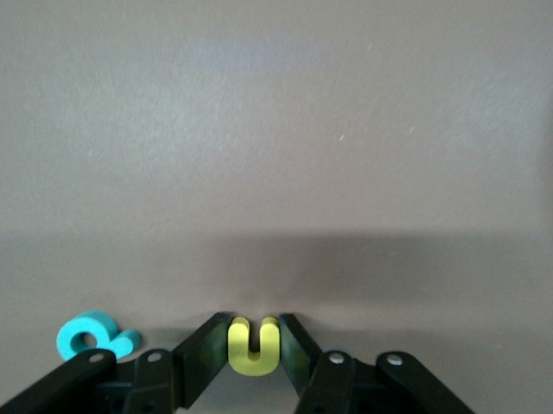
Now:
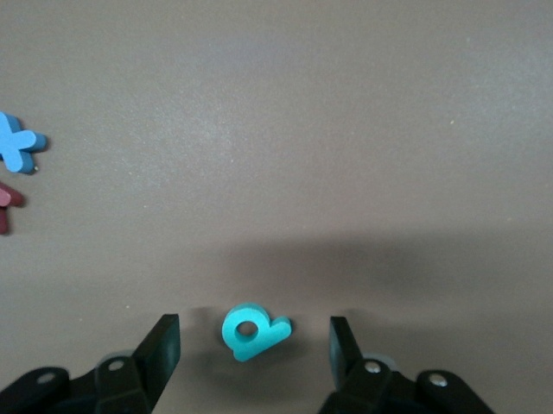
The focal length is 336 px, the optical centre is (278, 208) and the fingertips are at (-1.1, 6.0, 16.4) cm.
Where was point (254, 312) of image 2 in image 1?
[94, 323]
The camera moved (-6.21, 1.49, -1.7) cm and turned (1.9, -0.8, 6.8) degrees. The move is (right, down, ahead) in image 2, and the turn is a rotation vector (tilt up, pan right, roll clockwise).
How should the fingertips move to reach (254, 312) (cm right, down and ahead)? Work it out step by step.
Same point in image 1: (94, 323)
Lens distortion: small
Corrected for the turn = (94, 323) rotated by (-1.9, 0.8, -6.8) degrees = (113, 356)
Shift in x = 113 - 254 = -141 px
Pixels from centre = 113 - 278 = -165 px
Depth = (focal length * move right - pixels from centre * move ahead) / shift = (336 * (-6.21) - (-165) * (-1.7)) / (-141) = (-2086.56 - 280.5) / (-141) = -2367.06 / (-141) = 16.8 cm
Right of the camera = (x - centre x) * depth / focal length = (254 - 278) * 16.8 / 336 = -1.2 cm
Down from the camera = (y - centre y) * depth / focal length = (312 - 208) * 16.8 / 336 = 5.2 cm
Offset = (right, down, depth) - fingertips = (-1.2, 5.2, 16.8) - (-1.1, 6.0, 16.4) = (-0.1, -0.8, 0.4) cm
Would closing now pinch that exact spot? maybe
